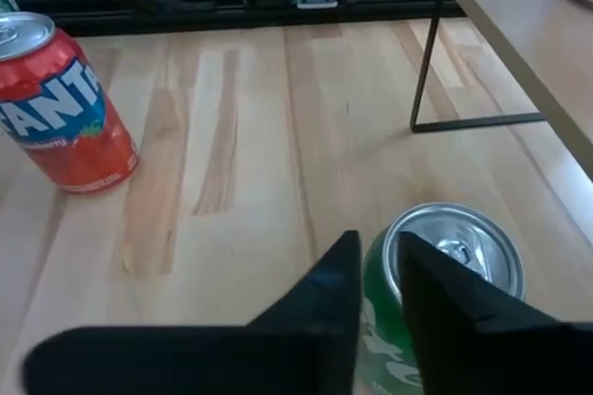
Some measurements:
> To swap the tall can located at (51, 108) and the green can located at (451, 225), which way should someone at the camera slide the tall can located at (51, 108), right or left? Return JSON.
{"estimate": "right"}
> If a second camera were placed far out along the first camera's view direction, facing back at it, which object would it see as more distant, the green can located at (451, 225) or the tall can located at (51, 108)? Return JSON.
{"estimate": "the green can"}
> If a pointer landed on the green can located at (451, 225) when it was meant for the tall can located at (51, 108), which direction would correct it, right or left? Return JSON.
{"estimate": "left"}
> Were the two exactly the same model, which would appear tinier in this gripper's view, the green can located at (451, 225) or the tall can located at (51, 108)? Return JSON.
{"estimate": "the tall can"}
